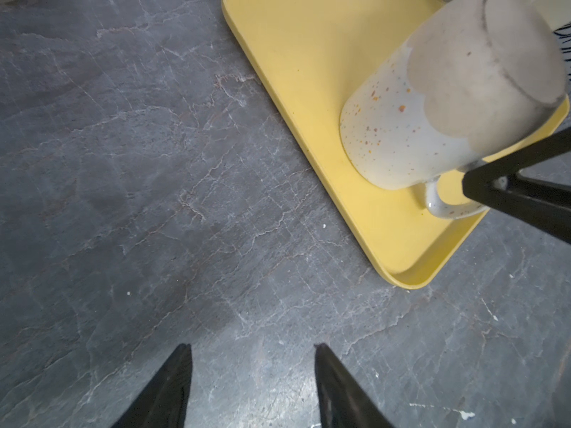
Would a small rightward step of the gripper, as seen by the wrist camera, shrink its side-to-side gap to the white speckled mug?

yes

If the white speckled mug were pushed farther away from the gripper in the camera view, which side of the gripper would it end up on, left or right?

right

